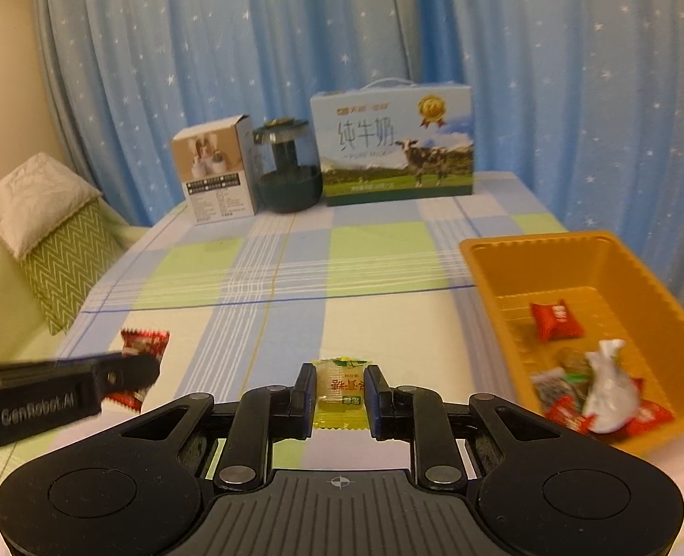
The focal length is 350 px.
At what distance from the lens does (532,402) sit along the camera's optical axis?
0.637ft

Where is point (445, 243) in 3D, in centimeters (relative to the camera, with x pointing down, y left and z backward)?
(-4.9, -14.4, -47.9)

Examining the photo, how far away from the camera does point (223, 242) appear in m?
0.575

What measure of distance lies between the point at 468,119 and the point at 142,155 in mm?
1134

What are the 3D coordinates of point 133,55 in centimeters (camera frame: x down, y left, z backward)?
(-78.6, 72.3, -88.6)

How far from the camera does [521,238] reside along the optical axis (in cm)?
35.3

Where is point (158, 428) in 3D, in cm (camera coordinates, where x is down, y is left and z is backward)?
(3.7, 4.5, -7.3)

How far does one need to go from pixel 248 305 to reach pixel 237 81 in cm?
72.0

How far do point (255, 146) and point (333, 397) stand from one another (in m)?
0.576

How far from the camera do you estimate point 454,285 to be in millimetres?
404

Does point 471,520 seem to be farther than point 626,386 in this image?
No

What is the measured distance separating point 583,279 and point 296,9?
2.699ft

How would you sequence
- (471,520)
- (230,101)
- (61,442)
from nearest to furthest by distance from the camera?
(471,520) → (61,442) → (230,101)

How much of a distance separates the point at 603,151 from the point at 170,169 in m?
1.335

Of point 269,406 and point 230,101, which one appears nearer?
point 269,406

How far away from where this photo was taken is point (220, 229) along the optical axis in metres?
0.620

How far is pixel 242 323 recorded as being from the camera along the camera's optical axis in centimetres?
39.8

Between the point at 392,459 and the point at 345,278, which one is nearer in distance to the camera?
the point at 392,459

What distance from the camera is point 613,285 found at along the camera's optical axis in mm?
323

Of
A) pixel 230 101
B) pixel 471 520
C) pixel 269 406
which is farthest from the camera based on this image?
pixel 230 101

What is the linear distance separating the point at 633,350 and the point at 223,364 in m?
0.439

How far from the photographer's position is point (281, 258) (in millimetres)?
503

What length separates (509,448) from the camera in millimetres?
61
